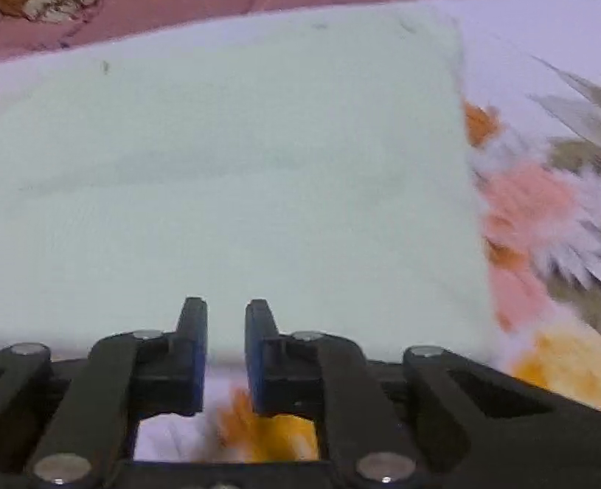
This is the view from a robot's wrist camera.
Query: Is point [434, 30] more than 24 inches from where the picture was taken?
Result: no
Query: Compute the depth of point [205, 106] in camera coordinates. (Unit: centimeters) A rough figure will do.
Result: 37 centimeters
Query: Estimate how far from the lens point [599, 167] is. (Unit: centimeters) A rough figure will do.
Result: 25 centimeters
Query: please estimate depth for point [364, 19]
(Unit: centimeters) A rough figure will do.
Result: 42 centimeters
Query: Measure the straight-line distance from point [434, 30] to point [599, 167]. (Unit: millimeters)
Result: 184 millimeters
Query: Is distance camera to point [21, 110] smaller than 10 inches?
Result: no
